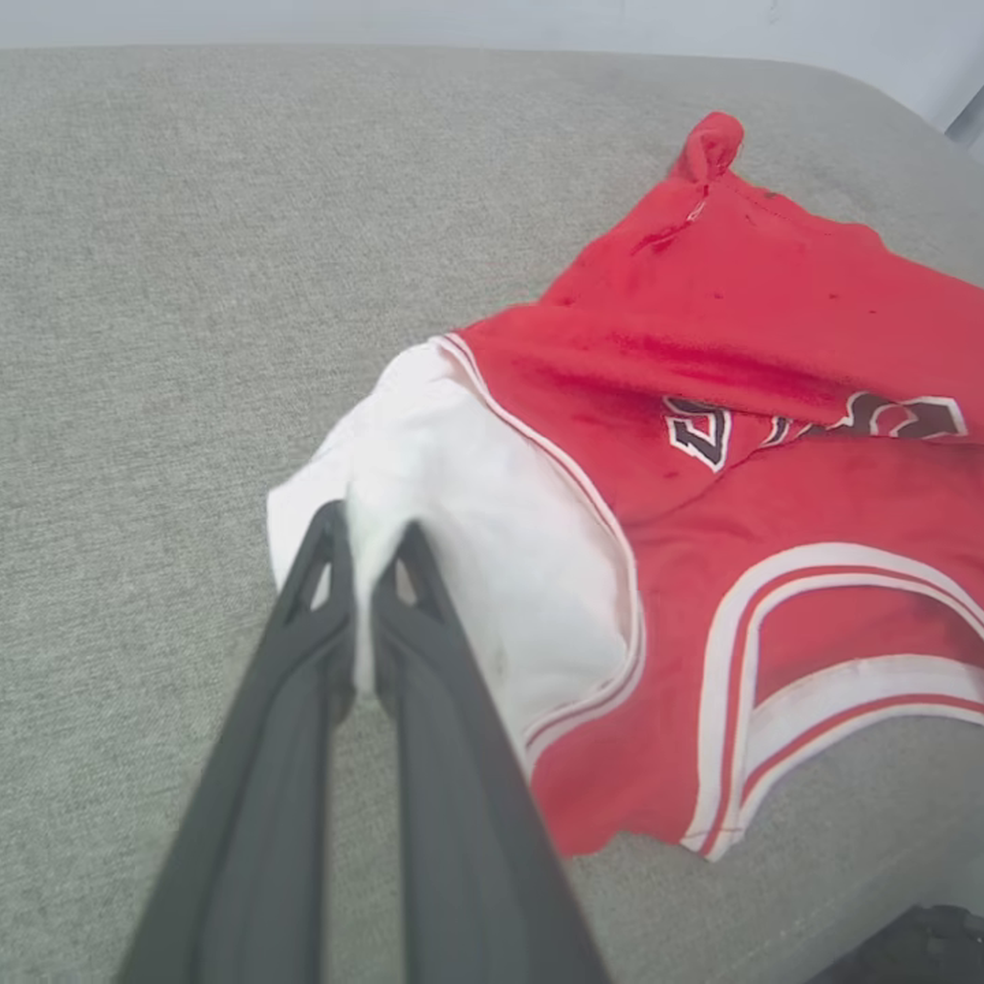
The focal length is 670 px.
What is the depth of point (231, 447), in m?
0.221
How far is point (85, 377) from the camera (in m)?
0.225
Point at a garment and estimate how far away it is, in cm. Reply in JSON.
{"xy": [753, 578], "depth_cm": 22.8}
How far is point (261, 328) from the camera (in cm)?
25.1
